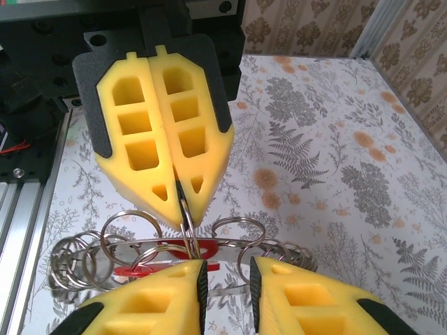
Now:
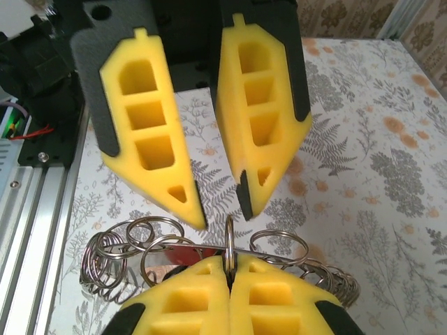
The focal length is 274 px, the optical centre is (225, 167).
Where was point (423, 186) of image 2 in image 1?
[390, 198]
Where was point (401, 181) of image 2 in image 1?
[369, 193]
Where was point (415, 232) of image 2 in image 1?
[382, 241]
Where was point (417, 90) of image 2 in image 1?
[385, 106]
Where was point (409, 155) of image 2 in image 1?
[377, 169]
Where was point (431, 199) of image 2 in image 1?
[398, 210]
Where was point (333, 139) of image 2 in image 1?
[306, 153]
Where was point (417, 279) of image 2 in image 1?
[383, 287]
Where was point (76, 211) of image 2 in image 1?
[51, 226]
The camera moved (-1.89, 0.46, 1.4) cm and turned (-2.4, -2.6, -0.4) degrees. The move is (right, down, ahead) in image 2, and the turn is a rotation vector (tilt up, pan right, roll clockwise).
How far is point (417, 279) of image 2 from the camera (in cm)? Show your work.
Match in image 1: (383, 287)
Lens distortion: small
With the camera's turn undone = (383, 287) rotated by (2.4, 2.6, 0.4) degrees = (396, 278)
Parallax in x = 396 - 417 = -21 px
Pixels from centre = 396 - 225 = 171 px
Depth = (focal length * move right - pixels from centre * move ahead) / parallax = (274 * (-1.89) - 171 * 1.4) / (-21) = (-517.86 - 239.4) / (-21) = -757.26 / (-21) = 36.1 cm
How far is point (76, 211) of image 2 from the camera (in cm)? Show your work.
Match in image 1: (51, 226)
Lens distortion: small
With the camera's turn undone = (51, 226) rotated by (2.4, 2.6, 0.4) degrees = (69, 212)
Parallax in x = 69 - 76 = -7 px, too small to triangulate
Depth by eye ≈ 36.0 cm
